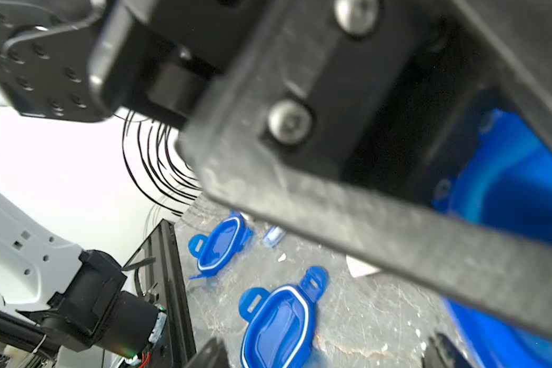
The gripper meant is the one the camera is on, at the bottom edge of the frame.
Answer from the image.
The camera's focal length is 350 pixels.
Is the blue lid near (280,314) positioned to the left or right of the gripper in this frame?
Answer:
left
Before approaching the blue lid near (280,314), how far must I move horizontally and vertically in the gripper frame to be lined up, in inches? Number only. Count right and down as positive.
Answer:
(-1.8, 7.5)
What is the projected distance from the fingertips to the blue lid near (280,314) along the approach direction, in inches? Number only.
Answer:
6.8
